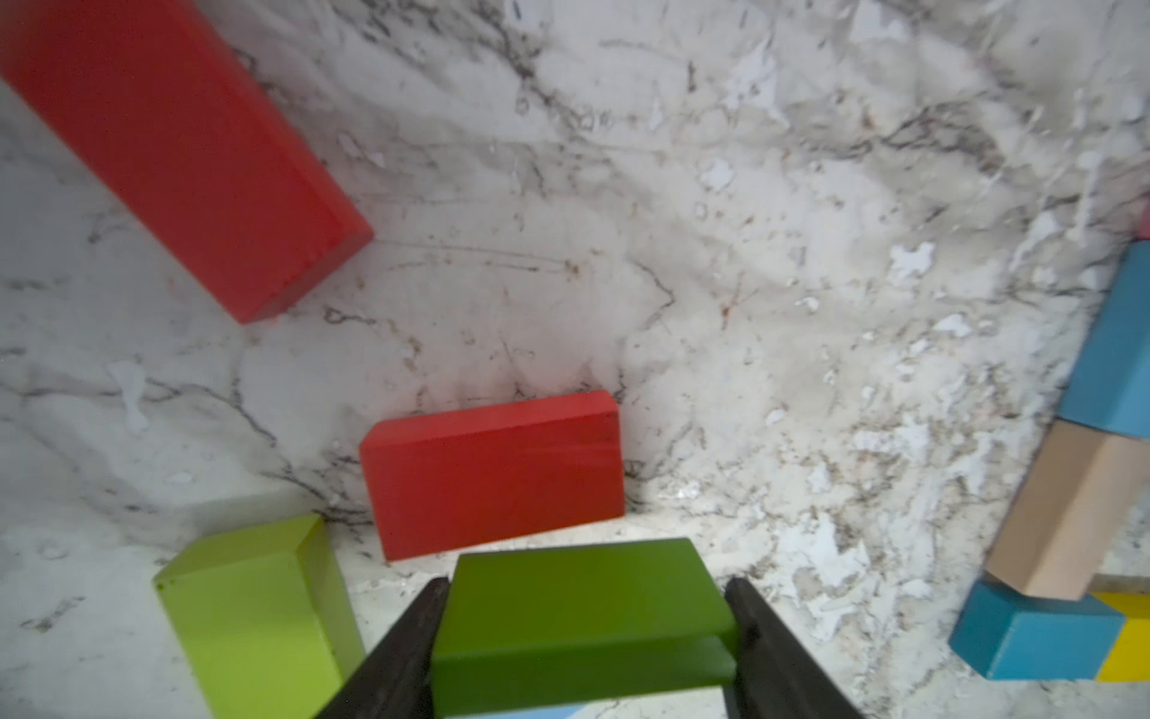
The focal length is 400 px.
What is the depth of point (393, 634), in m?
0.074
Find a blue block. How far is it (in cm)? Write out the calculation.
Pixel: (1020, 637)
Endpoints: (1031, 679), (1041, 598)
Span in pixels = √((1041 - 1031)² + (679 - 598)²) = 82 px
Actual span ≈ 3.2 cm
Depth = focal length × actual span / span in pixels = 400 × 3.2 / 82 = 15.6 cm
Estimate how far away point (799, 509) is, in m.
0.137
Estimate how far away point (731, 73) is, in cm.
10.1
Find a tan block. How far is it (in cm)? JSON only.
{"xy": [1028, 550], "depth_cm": 14.5}
